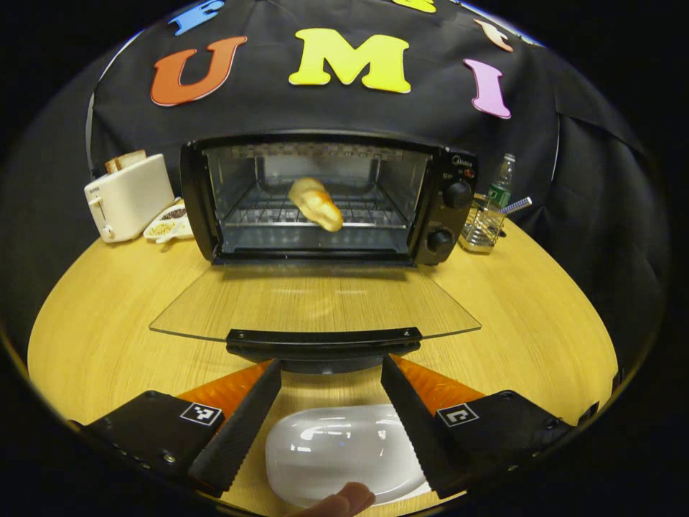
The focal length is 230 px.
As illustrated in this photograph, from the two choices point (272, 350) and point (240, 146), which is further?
point (240, 146)

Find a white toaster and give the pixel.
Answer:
(128, 195)

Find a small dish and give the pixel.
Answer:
(168, 226)

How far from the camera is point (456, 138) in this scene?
546 mm

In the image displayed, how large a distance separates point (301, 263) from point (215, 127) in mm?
520

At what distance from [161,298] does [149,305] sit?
0.073 ft

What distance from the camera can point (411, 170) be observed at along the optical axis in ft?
0.827

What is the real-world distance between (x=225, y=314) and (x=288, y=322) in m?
0.077

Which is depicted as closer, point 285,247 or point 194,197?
point 194,197

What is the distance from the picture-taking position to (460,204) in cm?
23.3

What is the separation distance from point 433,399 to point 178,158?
2.495ft

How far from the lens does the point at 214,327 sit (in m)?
0.213

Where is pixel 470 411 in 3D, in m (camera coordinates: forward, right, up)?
(0.061, 0.052, -0.069)

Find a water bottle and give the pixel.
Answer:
(499, 179)

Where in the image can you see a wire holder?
(481, 224)

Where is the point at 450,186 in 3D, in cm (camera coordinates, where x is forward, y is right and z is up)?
(22.7, 11.9, 9.2)

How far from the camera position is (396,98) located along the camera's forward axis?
0.469 meters

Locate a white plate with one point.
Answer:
(339,451)

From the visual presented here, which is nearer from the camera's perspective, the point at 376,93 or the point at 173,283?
the point at 173,283

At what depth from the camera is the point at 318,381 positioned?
0.179 m

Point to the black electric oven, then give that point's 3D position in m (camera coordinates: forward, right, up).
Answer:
[447, 215], at (0.252, 0.124, 0.058)

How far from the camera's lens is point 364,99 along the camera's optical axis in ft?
1.535

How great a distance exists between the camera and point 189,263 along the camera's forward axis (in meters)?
0.300
